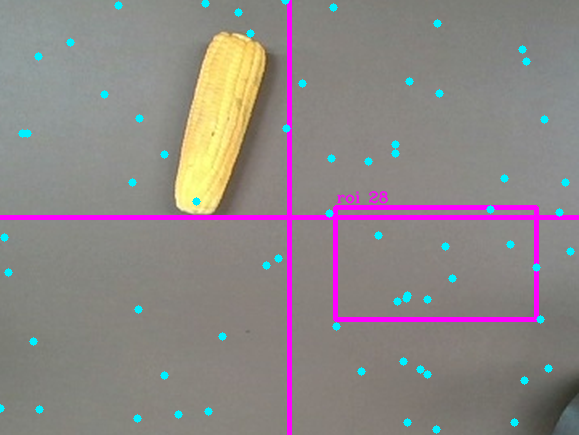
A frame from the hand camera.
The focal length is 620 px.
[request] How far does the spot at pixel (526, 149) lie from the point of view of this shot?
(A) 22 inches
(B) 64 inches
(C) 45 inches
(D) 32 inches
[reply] A
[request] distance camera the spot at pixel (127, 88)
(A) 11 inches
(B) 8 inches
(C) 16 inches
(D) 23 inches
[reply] D
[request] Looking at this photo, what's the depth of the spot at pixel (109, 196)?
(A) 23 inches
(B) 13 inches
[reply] A
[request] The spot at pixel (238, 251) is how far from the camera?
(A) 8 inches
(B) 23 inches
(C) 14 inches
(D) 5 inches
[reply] B
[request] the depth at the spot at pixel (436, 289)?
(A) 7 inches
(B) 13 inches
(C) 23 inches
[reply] C
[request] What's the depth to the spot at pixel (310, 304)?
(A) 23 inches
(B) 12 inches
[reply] A
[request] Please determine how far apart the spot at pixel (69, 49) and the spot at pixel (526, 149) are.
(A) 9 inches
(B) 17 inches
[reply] B
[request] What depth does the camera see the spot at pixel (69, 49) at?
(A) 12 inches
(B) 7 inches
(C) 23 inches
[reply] C
